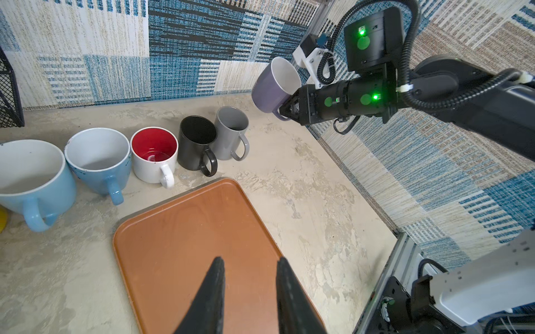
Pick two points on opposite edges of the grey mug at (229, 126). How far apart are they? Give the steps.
True size ≈ 13.1 cm
Opposite edges: (228, 159), (231, 106)
Apparent size = √((231 − 228)² + (159 − 106)²) = 53 px
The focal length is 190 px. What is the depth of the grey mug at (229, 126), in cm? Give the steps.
Distance = focal length × true size / apparent size = 190 × 13.1 / 53 = 47.0 cm
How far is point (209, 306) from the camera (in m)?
0.061
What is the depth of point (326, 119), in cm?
34.4
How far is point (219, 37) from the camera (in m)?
0.541
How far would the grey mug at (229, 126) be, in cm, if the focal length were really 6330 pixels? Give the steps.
Distance = focal length × true size / apparent size = 6330 × 13.1 / 53 = 1564.6 cm
